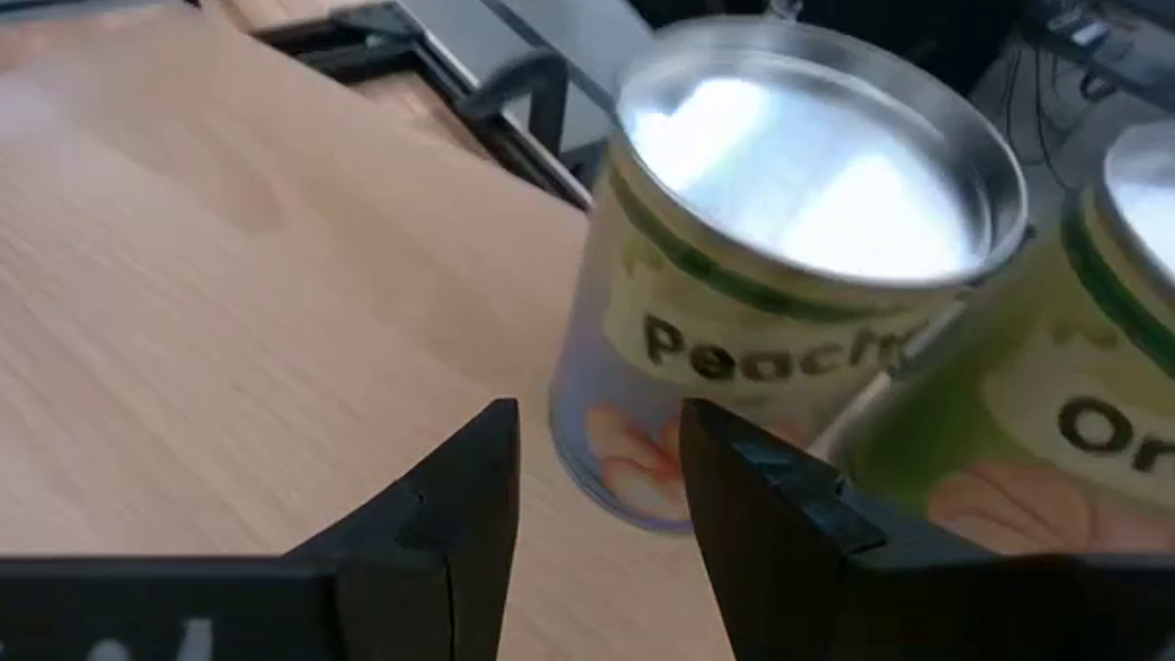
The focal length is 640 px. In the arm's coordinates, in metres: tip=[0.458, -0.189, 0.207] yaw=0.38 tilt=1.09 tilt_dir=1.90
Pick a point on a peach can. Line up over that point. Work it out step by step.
Peach can: at (788, 290)
Where the gripper would land: (568, 554)
Offset right in the picture: about 0.022 m
Offset up in the picture: about 0.005 m
Picture right, in the arm's axes = (cos(yaw), sin(yaw)) = (cos(0.38), sin(0.38)) = (0.929, 0.371)
Picture up, in the arm's axes = (-sin(yaw), cos(yaw)) = (-0.371, 0.929)
Move = offset right * picture right + offset up * picture up = 0.022 * (0.929, 0.371) + 0.005 * (-0.371, 0.929) = (0.019, 0.013) m
Goal = tip + move = (0.458, -0.189) + (0.019, 0.013) = (0.477, -0.176) m
Length of the move = sqrt(0.019^2 + 0.013^2) = 0.023 m
Already lined up (within 0.02 m)? 0.023 >= 0.02, so no
